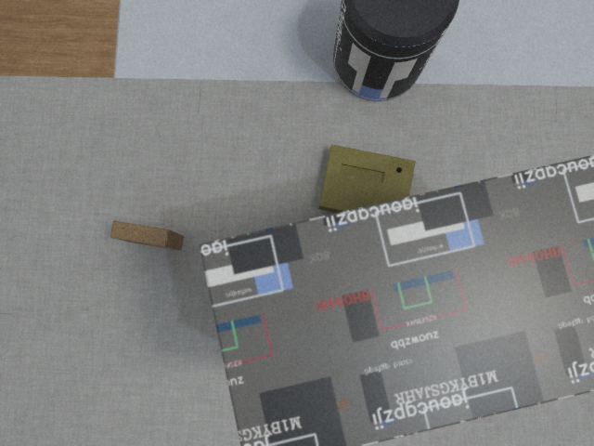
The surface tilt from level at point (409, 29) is 0°.
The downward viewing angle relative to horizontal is 84°.
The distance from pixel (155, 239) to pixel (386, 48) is 20 centimeters.
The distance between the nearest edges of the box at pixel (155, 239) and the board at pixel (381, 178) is 11 centimeters.
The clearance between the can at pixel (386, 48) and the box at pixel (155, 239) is 18 centimeters.
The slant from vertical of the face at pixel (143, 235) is 90°.
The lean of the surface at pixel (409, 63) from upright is 0°.
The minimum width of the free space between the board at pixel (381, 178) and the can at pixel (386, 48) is 5 centimeters.
